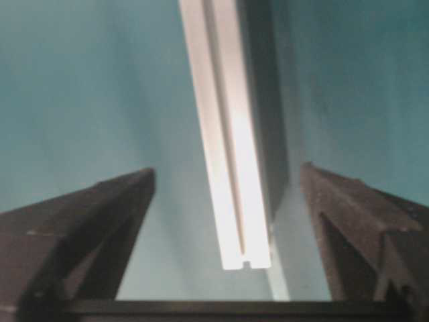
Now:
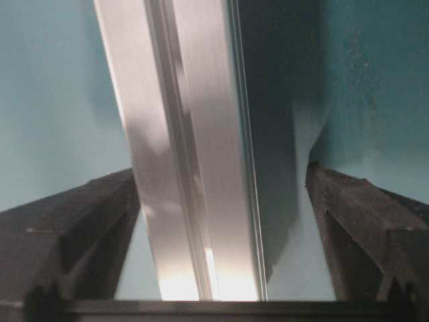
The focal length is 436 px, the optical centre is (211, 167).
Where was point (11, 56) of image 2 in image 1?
[124, 88]
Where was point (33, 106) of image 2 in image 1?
[133, 115]
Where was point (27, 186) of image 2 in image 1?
[125, 161]
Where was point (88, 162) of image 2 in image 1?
[160, 146]
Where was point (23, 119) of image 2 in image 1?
[127, 122]
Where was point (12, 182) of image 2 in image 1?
[117, 159]
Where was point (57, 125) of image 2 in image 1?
[145, 125]
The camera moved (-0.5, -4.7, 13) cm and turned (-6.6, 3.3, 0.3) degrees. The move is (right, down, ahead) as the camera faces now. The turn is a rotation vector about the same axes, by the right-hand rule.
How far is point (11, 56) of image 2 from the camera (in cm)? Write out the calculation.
Match in image 1: (124, 88)
Lens distortion: small
With the camera's turn undone = (124, 88) rotated by (6.6, -3.3, -0.3) degrees = (94, 34)
Parallax in x = 94 - 11 = 83 px
Pixels from centre = 94 - 211 = -117 px
Depth = (focal length · move right - pixels from centre · move ahead) / parallax = (436 · (-0.5) - (-117) · 13) / 83 = (-218 - (-1521)) / 83 = 1303 / 83 = 15.7 cm
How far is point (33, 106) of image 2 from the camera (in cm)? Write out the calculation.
Match in image 1: (133, 115)
Lens distortion: small
With the camera's turn undone = (133, 115) rotated by (6.6, -3.3, -0.3) degrees = (104, 63)
Parallax in x = 104 - 33 = 71 px
Pixels from centre = 104 - 211 = -107 px
Depth = (focal length · move right - pixels from centre · move ahead) / parallax = (436 · (-0.5) - (-107) · 13) / 71 = (-218 - (-1391)) / 71 = 1173 / 71 = 16.5 cm
